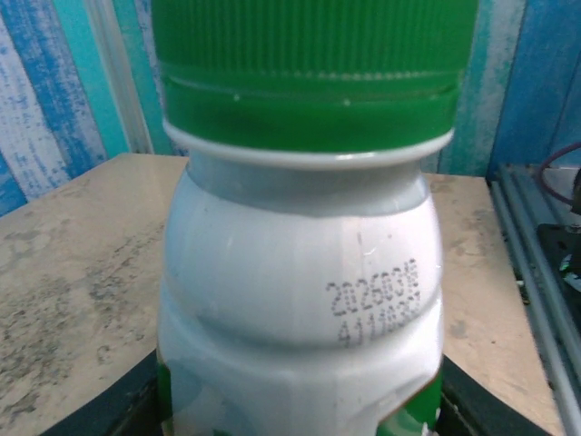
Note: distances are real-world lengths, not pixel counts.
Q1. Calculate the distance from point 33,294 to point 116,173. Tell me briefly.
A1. Roughly 33.1 cm in a straight line.

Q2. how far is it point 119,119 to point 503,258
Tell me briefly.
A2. Approximately 76.0 cm.

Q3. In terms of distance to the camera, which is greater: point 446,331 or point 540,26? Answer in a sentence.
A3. It would be point 540,26.

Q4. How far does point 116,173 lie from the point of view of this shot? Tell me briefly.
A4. Close to 66.3 cm.

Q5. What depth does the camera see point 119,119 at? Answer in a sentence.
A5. I'd estimate 76.4 cm.

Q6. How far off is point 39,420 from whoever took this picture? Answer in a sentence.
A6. It's 26.1 cm away.

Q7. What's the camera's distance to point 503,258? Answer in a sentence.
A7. The camera is 38.5 cm from point 503,258.

